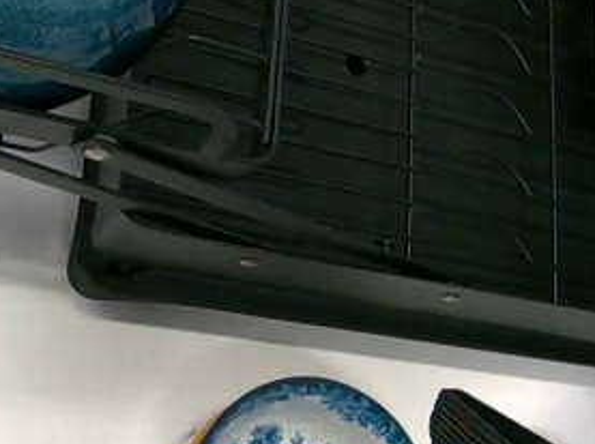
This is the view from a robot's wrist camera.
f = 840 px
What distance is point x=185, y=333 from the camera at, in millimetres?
406 millimetres.
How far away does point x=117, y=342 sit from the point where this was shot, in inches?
15.3 inches.
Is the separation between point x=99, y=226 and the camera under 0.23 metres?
No.
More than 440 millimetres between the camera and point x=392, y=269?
No.
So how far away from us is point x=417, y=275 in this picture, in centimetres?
35.6 centimetres.
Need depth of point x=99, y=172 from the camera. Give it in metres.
0.305 metres.
